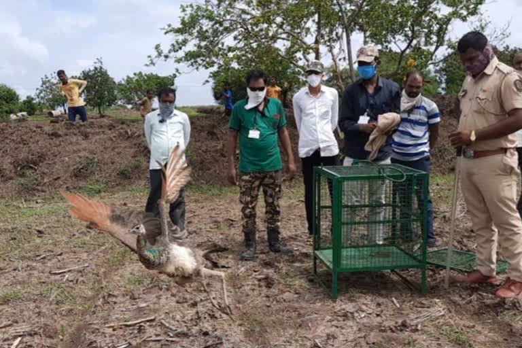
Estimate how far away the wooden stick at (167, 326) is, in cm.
389.2
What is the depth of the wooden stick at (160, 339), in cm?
371.5
